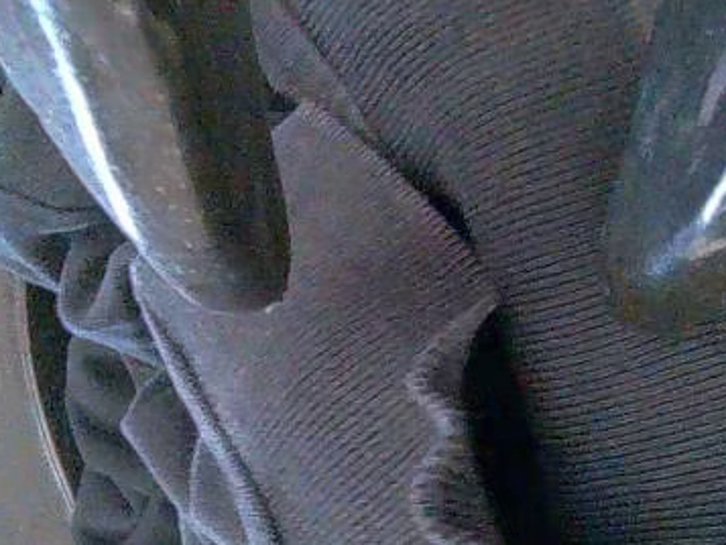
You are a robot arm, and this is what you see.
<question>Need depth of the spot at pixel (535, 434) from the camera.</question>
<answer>101mm.</answer>
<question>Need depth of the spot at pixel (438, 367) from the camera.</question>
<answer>101mm.</answer>
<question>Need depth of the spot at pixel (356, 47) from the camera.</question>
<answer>123mm.</answer>
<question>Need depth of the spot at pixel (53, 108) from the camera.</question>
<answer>68mm.</answer>
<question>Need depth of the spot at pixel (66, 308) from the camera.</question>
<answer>193mm.</answer>
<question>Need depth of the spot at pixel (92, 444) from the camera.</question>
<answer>293mm.</answer>
